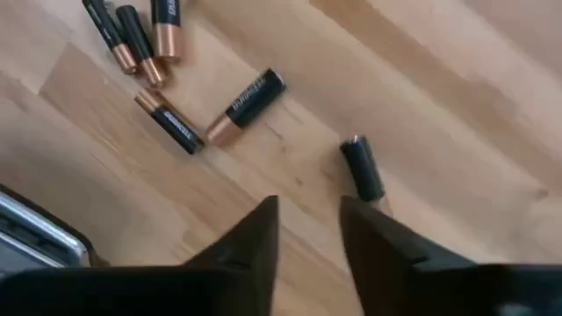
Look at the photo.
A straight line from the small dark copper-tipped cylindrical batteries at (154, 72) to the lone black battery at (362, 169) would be 121 millimeters long.
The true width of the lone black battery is 13 millimeters.
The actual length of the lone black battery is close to 35 millimeters.
